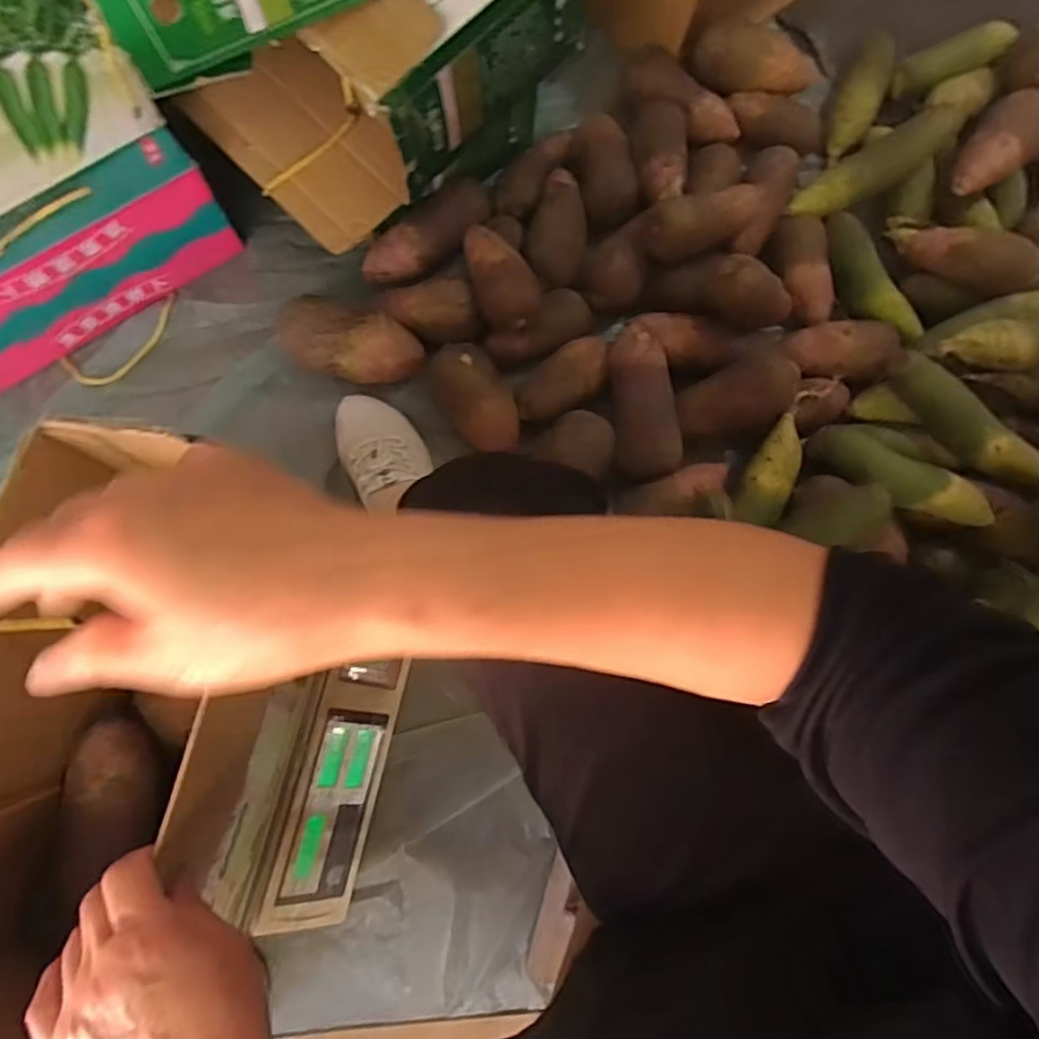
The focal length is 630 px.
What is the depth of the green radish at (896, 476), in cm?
68.3
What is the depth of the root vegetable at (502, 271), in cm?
72.3
